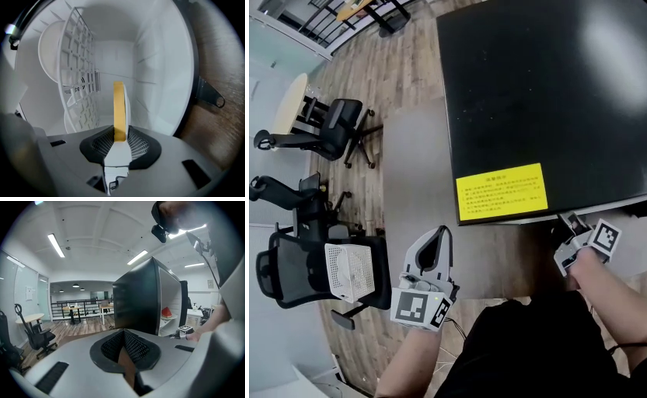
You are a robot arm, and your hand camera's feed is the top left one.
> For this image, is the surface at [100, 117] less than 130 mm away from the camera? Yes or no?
no
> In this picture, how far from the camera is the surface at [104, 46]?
around 17.9 cm
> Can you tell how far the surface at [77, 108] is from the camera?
around 10.9 cm
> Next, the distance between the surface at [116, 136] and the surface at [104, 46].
around 29.5 cm
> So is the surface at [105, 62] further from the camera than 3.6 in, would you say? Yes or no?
yes
